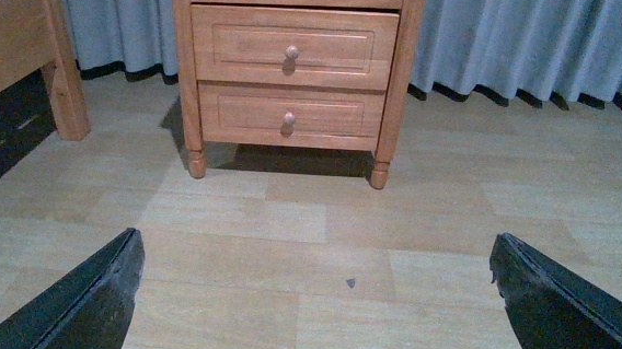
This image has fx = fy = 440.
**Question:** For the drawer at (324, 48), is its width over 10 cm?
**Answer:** Yes.

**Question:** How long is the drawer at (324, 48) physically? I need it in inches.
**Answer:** 14.3 in.

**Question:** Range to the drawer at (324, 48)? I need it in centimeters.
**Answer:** 79.9 cm.

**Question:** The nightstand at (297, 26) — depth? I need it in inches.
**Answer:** 30.9 in.

